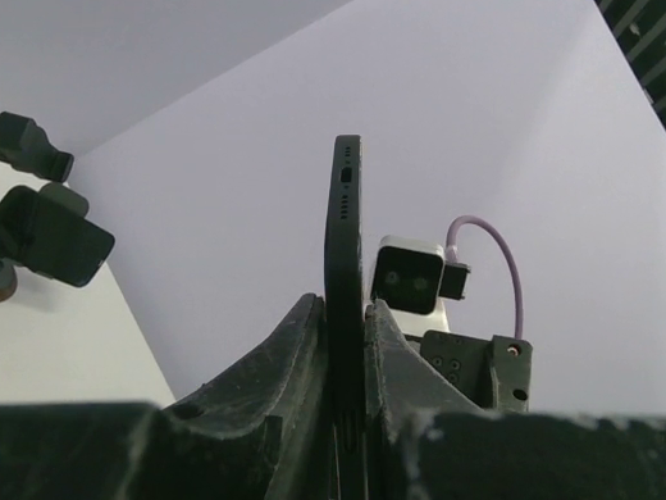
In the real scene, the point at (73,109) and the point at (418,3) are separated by 58.1 cm, point to point.
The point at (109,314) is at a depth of 84.0 cm.
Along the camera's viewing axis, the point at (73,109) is 85.8 cm out.
